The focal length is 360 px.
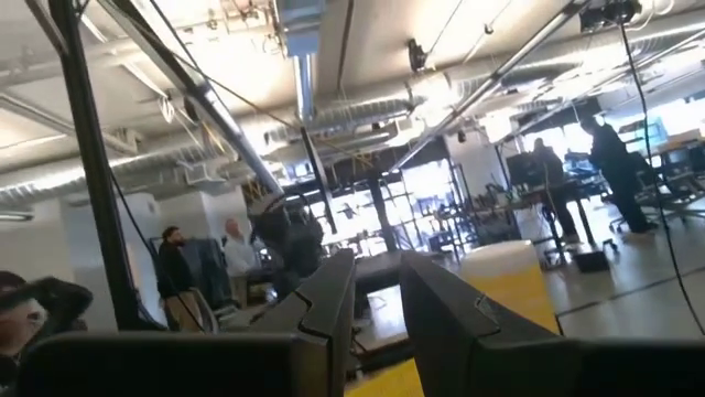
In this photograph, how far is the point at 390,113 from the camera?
458.3cm

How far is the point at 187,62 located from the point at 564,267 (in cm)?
411.7

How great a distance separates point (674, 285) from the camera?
2.684m

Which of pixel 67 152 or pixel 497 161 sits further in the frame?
pixel 497 161

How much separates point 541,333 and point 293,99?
433.8 centimetres

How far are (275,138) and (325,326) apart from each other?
15.466ft

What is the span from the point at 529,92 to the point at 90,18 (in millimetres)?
4861

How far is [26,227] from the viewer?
3577mm

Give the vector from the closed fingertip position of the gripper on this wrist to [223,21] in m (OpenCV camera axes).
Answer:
(-0.980, -1.394, 2.607)

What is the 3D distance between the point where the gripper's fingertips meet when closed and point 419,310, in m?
0.025

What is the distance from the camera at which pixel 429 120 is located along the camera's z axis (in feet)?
16.121

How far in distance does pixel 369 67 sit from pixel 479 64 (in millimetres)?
1461

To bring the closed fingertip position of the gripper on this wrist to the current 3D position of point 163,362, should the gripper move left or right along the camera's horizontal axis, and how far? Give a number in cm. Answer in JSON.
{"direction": "left", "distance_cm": 2.8}

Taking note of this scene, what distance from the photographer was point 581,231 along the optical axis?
4.016 metres

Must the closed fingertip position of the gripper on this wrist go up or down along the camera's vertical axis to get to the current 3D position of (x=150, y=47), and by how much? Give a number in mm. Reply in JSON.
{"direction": "up", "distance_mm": 1066}

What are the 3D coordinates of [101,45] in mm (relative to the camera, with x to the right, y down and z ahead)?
(-1785, -1120, 2546)

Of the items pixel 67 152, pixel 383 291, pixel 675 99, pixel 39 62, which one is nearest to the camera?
pixel 383 291

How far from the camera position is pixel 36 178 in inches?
141.37

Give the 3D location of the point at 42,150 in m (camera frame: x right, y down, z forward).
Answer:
(-3.069, -0.508, 3.531)

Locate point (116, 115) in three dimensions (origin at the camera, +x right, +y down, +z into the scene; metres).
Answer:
(-2.387, -0.880, 3.621)

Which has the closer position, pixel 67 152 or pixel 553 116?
pixel 67 152

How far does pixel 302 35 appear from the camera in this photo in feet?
8.876

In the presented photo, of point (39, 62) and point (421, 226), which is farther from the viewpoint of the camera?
point (421, 226)

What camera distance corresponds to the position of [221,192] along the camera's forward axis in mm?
4861

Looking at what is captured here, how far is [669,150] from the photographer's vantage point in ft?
13.549

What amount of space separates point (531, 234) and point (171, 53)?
413.1cm

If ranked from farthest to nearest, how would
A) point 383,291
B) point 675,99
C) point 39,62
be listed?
point 675,99 > point 39,62 > point 383,291
